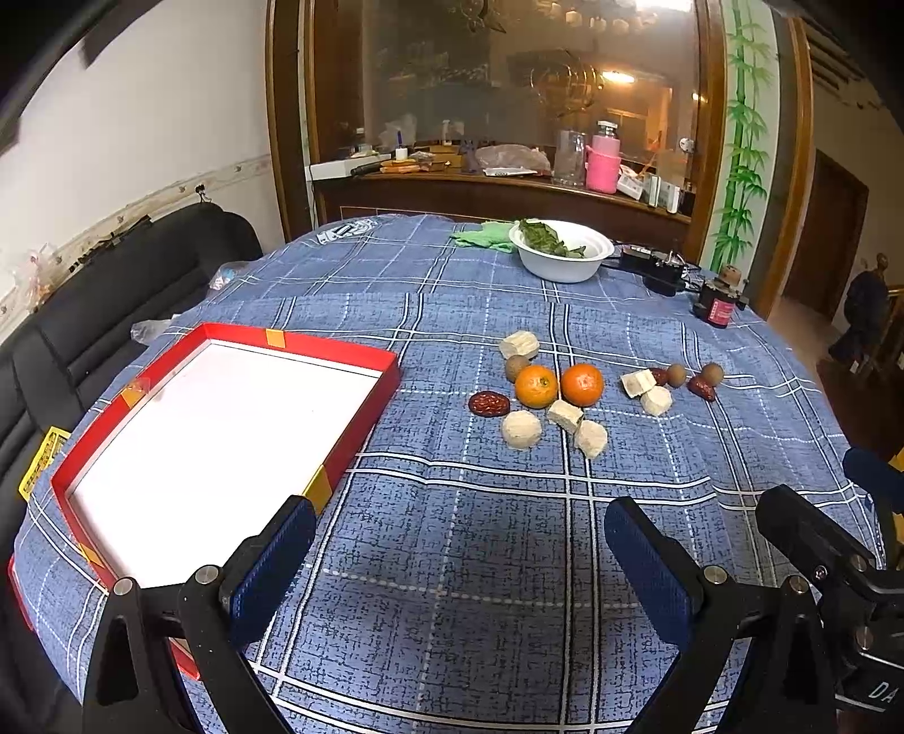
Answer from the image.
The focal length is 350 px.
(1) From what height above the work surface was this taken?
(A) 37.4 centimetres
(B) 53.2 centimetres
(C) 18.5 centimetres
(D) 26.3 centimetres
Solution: C
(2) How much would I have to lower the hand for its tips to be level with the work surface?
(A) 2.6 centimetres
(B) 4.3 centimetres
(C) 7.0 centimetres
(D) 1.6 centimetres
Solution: C
